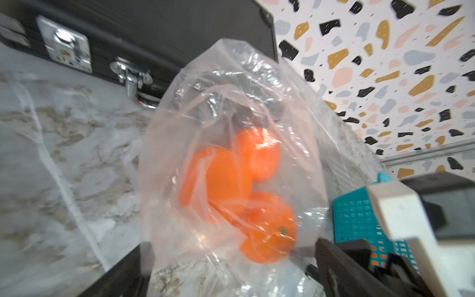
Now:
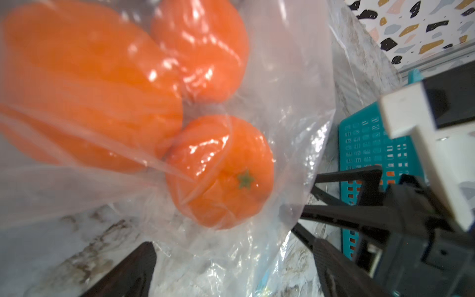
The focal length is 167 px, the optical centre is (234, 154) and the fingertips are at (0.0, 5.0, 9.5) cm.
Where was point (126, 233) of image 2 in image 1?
[189, 261]
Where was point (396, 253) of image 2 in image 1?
out of view
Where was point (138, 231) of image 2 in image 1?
[196, 261]
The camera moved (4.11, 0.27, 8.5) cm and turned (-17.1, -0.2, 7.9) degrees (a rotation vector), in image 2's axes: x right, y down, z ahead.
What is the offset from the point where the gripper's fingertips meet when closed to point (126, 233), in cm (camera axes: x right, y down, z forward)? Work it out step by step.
Same point in image 1: (189, 261)
Lens distortion: small
With the camera's turn undone = (189, 261) rotated by (17.1, 0.2, -7.9) degrees = (205, 205)
Disparity in x = 205 - 126 = 79 px
Pixels from centre = 205 - 234 = -29 px
Depth = (focal length × move right - pixels from centre × move ahead) / disparity = (167 × 4.11 - (-29) × 8.5) / 79 = (686.37 - (-246.5)) / 79 = 932.87 / 79 = 11.8 cm
Right of the camera ≈ -7.6 cm
Down from the camera ≈ 5.2 cm
From the fingertips = (right, down, depth) - fingertips = (-7.6, 5.2, 11.8) - (0.0, 5.0, 9.5) = (-7.6, 0.2, 2.3) cm
Would closing now pinch that exact spot? no
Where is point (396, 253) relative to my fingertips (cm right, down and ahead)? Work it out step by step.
Same point in image 1: out of view, so can't triangulate
Depth ≈ 9.6 cm
Right of the camera ≈ 9.3 cm
Down from the camera ≈ 5.3 cm
From the fingertips = (right, down, depth) - fingertips = (9.3, 5.3, 9.6) - (0.0, 5.0, 9.5) = (9.3, 0.3, 0.1) cm
Would closing now pinch that exact spot? no
